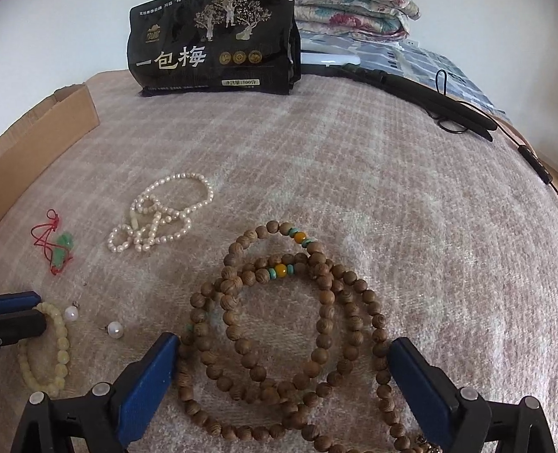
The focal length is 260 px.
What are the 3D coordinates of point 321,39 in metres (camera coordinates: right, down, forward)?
(0.135, -0.628, 0.696)

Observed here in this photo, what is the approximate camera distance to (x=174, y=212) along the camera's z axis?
14.8cm

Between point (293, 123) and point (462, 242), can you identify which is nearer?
point (462, 242)

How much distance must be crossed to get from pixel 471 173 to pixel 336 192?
0.147 m

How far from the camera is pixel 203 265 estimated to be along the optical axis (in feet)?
0.424

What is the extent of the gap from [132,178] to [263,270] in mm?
141

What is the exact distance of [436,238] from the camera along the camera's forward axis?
0.458ft

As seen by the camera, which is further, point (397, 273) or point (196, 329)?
point (397, 273)

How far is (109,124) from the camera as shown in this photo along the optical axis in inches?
10.53

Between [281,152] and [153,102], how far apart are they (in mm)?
228

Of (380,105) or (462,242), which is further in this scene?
(380,105)

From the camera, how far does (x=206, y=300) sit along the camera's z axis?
112 mm

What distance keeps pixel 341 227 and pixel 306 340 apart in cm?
6.7

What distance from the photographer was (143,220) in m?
0.152

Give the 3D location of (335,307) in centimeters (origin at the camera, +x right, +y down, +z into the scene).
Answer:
(2.5, 3.6, 11.0)

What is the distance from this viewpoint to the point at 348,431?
0.078 meters

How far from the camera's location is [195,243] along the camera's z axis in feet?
0.455

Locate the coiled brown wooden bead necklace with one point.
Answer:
(292, 336)
